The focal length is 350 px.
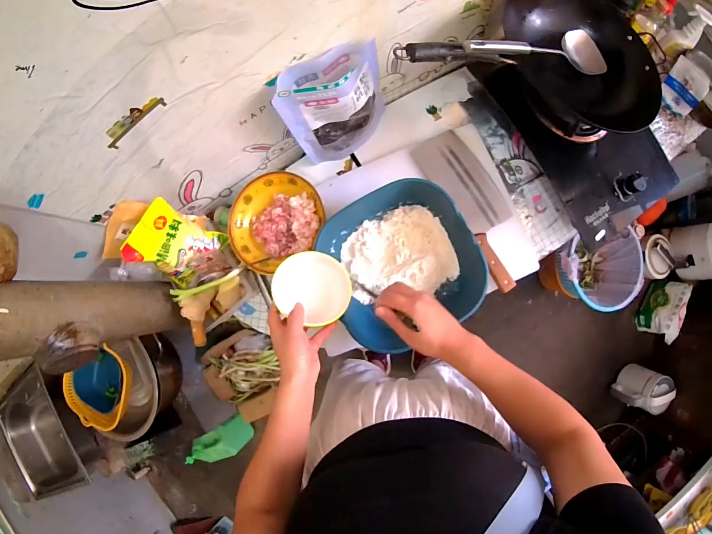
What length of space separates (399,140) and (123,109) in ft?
1.672

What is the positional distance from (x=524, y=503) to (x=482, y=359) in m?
0.210

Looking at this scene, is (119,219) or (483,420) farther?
(119,219)

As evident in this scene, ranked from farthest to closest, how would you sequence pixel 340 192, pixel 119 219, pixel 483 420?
pixel 340 192, pixel 119 219, pixel 483 420

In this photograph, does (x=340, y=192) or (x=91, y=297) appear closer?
(x=91, y=297)

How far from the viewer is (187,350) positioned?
1.134 m

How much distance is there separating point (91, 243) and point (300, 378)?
1.484 ft

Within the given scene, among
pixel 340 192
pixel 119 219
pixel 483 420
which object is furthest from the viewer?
pixel 340 192

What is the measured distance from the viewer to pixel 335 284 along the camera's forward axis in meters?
0.505

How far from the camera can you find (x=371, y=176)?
2.148 ft

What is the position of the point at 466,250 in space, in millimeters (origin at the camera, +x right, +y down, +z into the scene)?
(187, -28, 577)

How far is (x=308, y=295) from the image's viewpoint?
49.2 cm

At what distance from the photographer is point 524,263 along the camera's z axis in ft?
1.992

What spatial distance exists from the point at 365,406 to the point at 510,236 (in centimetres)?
40.8

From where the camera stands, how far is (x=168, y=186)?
527 mm

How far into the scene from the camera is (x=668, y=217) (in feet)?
3.383

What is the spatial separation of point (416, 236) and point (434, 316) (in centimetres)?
22.2

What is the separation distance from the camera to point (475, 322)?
131.8cm

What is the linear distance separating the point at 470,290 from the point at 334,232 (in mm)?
254

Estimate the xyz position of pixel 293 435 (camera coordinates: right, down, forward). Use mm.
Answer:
(-75, 204, 387)

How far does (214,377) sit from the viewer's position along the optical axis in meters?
1.197

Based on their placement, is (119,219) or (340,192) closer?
(119,219)

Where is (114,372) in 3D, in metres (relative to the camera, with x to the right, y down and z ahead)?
(-0.715, 0.311, 0.828)
